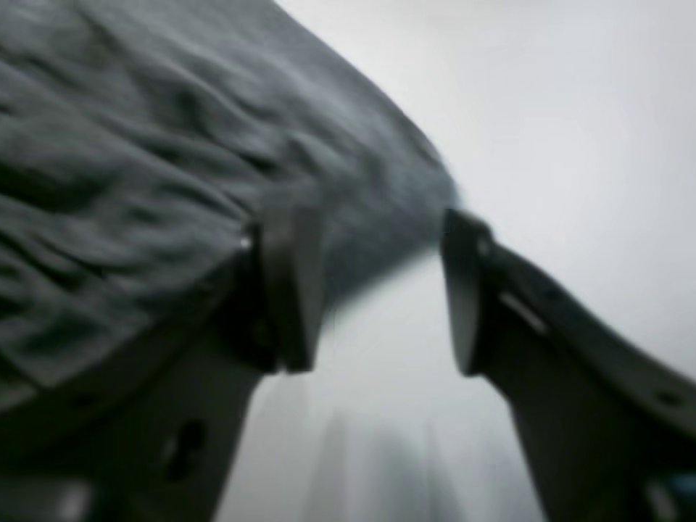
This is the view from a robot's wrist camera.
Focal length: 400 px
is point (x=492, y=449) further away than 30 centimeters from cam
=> No.
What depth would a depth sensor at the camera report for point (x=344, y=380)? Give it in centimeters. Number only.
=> 19.2
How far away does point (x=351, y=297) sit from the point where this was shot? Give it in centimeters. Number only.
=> 19.5
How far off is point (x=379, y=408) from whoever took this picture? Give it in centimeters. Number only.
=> 18.8
